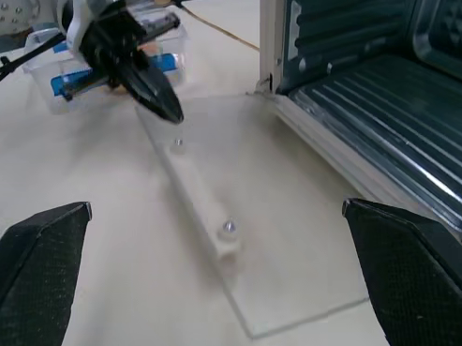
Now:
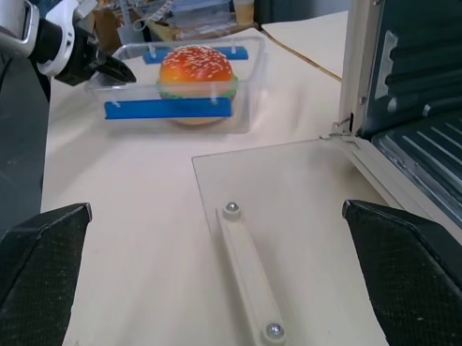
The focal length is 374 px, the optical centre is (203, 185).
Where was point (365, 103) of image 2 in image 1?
[280, 64]
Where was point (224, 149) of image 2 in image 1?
hidden
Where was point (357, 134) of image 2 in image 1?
[276, 91]
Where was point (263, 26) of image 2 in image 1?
[183, 3]
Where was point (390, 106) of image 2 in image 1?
[300, 66]
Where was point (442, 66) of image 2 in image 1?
[338, 29]
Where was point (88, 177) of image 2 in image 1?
[34, 154]
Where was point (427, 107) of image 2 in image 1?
[330, 65]
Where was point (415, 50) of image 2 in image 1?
[316, 16]
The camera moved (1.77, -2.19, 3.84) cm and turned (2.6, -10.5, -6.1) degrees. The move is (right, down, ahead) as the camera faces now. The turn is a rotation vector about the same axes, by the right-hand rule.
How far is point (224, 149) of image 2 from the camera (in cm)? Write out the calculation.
In image 1: hidden, so can't triangulate
Depth ≈ 40.2 cm
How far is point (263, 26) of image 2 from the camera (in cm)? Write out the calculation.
In image 1: (183, 3)
Lens distortion: small
Corrected for the turn = (183, 3) rotated by (-2.6, 10.5, 6.1) degrees = (270, 24)
Shift in x = 270 - 263 = 7 px, too small to triangulate
Depth ≈ 69.7 cm
